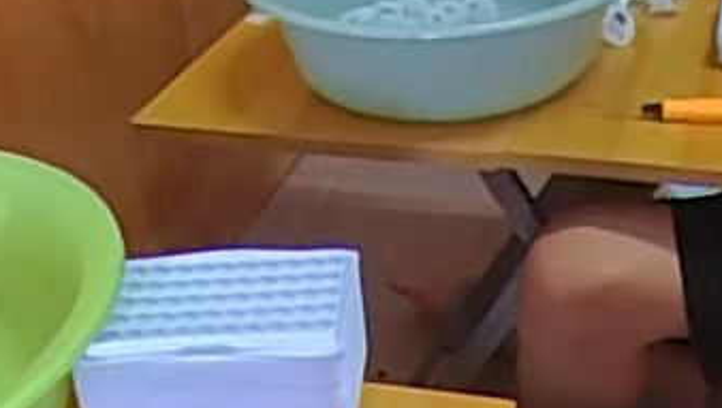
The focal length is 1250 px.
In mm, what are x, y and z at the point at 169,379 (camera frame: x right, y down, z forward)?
(-90, 82, 587)

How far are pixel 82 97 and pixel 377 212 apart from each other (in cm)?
49.6

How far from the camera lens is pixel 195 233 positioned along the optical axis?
1722 mm

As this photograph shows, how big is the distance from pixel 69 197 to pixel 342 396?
0.643 feet

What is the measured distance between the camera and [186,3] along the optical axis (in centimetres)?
144.3

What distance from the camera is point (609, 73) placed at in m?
1.066

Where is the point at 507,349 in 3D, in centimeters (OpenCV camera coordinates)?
(15.6, 15.5, 132.8)

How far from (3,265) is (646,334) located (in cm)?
47.3

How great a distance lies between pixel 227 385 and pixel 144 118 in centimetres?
37.9

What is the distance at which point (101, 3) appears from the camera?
1337 millimetres

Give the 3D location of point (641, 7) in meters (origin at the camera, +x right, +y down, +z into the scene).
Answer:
(0.243, -0.170, 1.081)

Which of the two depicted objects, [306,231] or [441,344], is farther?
[306,231]

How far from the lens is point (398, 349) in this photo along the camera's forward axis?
4.921ft

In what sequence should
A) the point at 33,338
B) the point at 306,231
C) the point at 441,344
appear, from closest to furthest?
the point at 33,338 → the point at 441,344 → the point at 306,231

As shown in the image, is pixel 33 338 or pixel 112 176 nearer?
pixel 33 338

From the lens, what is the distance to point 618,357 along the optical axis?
944 mm

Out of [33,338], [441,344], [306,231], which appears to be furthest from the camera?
[306,231]

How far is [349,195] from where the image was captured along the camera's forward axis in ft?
5.719

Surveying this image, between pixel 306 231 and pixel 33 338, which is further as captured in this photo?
pixel 306 231

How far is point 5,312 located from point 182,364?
0.182 m

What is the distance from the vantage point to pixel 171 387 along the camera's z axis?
589 millimetres

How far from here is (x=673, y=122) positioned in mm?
897

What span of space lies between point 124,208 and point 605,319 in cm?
86.3
